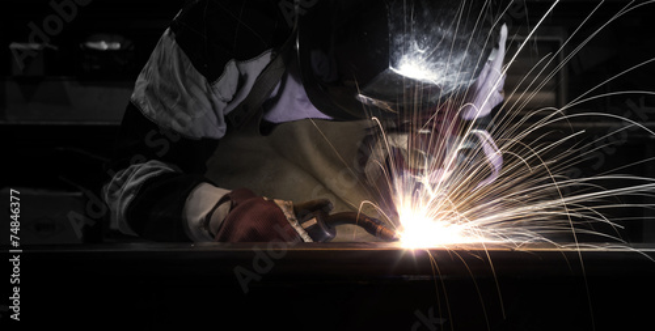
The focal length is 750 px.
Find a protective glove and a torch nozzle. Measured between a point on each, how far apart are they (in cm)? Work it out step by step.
Protective glove: pixel (262, 219), depth ≈ 107.6 cm
Torch nozzle: pixel (363, 224), depth ≈ 109.3 cm
Gap across the image ≈ 14.6 cm
Depth gap = 109.3 - 107.6 = 1.7 cm
Distance = sqrt(gap across the image^2 + depth gap^2) = sqrt(14.6^2 + 1.7^2) = 14.7 cm
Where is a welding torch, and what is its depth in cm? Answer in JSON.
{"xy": [330, 221], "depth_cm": 108.1}
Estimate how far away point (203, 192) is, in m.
1.237
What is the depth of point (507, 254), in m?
0.891
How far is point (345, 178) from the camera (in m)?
1.557
